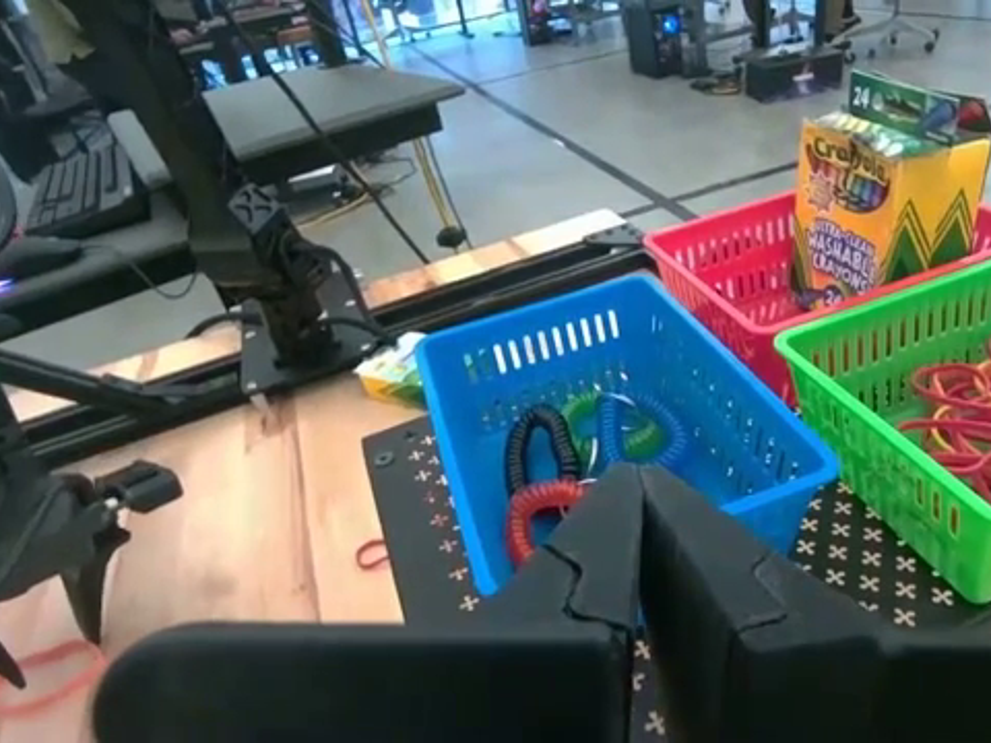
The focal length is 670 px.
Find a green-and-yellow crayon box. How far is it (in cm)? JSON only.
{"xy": [899, 151], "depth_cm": 26.9}
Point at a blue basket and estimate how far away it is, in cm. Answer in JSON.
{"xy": [610, 339], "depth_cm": 32.1}
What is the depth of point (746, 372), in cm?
24.2
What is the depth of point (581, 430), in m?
0.302
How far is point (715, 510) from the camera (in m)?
0.086
